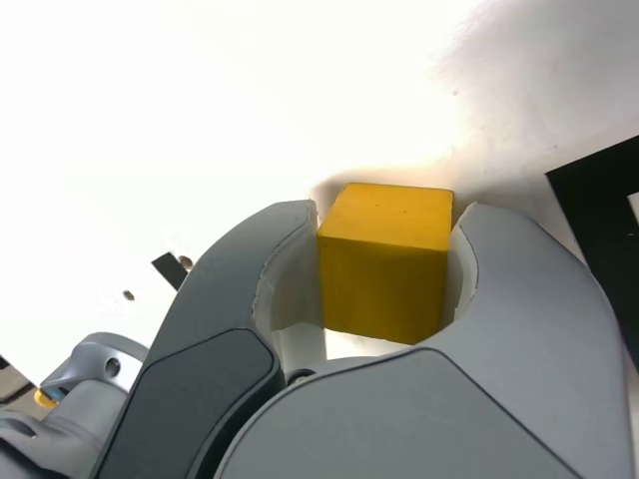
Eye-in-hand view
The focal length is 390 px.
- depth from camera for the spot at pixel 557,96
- 0.116 m or so.
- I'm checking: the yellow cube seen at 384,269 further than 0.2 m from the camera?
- Nope.
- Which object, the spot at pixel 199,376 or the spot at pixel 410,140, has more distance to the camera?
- The spot at pixel 410,140 is deeper.
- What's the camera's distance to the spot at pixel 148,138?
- That's 0.174 m.
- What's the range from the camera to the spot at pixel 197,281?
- About 0.088 m from the camera.
